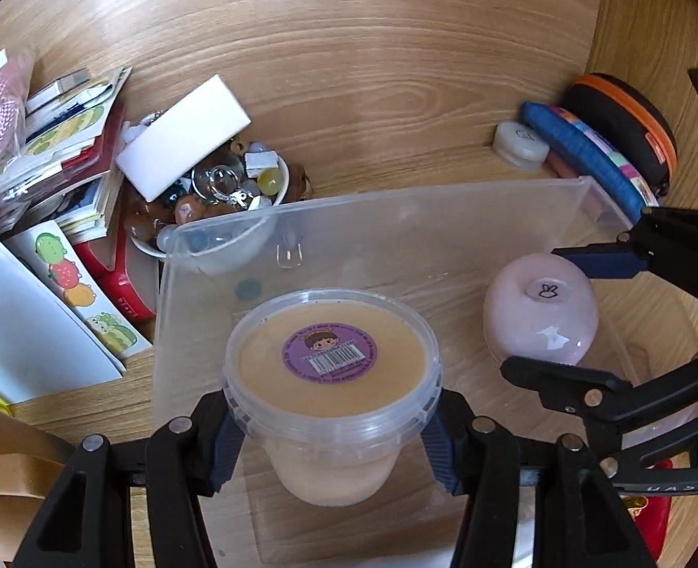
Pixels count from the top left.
| the wooden table @ (385, 78)–pixel (338, 44) distance | 0.052 m |
| camera-to-white block @ (184, 138) distance | 0.133 m |
| 3D distance between the blue pouch @ (586, 156) and the white block @ (184, 138) | 0.343 m |
| d(pixel (180, 375), pixel (176, 280)) | 0.041 m |
| farthest of pixel (176, 280) and the wooden table @ (385, 78) | the wooden table @ (385, 78) |
